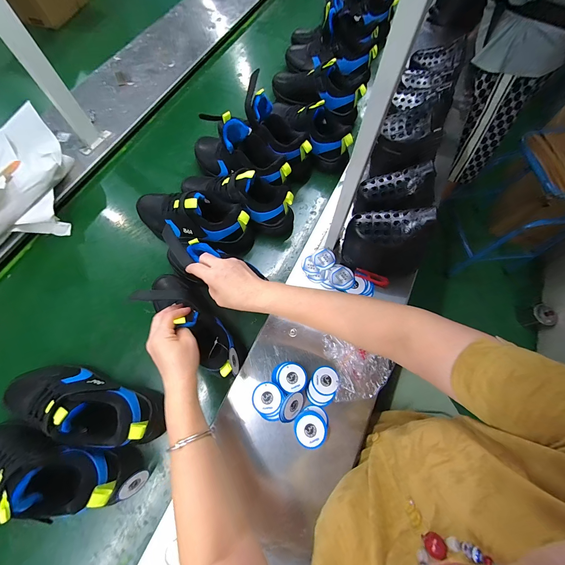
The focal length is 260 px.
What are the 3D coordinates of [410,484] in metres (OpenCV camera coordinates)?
(0.134, 0.211, 0.269)

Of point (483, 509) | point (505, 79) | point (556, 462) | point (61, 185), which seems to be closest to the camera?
point (556, 462)

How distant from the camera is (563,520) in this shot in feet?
0.535

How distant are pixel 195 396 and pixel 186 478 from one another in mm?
94

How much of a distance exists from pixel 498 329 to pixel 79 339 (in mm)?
1800

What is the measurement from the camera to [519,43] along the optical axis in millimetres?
678

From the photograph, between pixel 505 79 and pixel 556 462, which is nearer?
pixel 556 462

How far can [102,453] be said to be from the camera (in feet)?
1.289

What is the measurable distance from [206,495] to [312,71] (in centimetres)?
91.9

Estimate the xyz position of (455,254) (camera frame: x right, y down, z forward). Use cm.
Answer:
(100.4, -16.3, 148.6)

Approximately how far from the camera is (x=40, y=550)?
39.4 cm

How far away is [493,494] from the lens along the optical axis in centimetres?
20.1

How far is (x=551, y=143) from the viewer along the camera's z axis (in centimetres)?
109.8

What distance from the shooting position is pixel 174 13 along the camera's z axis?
892mm

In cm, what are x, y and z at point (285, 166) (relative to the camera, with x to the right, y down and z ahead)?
(0.7, -25.1, 55.5)

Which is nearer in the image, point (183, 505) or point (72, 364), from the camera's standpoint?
point (183, 505)

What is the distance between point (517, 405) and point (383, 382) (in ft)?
0.822

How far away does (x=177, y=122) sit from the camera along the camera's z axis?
731 millimetres

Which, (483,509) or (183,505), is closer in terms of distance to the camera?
(483,509)

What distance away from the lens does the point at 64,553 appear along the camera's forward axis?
395mm

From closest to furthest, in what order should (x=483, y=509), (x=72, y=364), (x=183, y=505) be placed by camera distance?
(x=483, y=509), (x=183, y=505), (x=72, y=364)

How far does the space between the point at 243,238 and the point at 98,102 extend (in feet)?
1.999

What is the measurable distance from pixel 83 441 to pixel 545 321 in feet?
5.726
